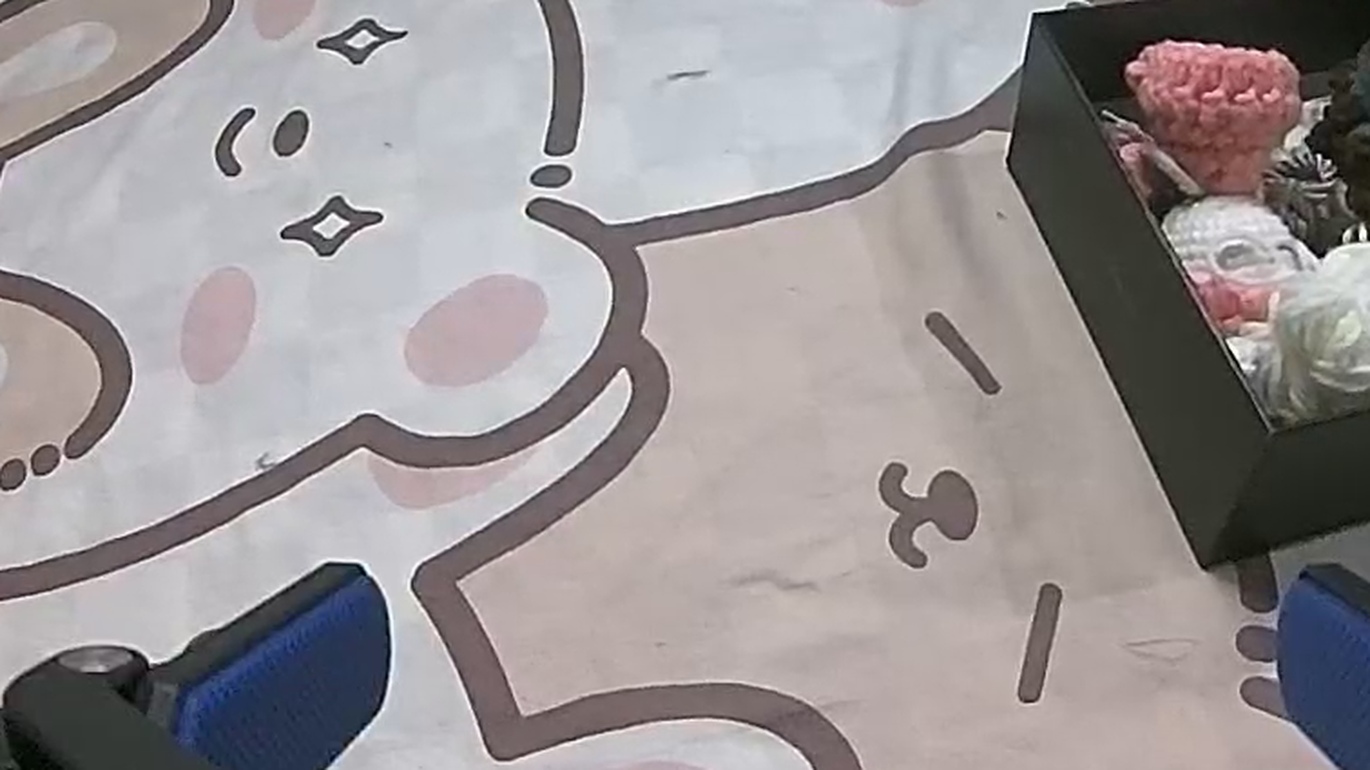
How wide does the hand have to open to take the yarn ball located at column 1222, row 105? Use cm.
4.8 cm

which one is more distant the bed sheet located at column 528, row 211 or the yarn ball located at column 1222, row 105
the bed sheet

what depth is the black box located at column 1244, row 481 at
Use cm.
35.1 cm

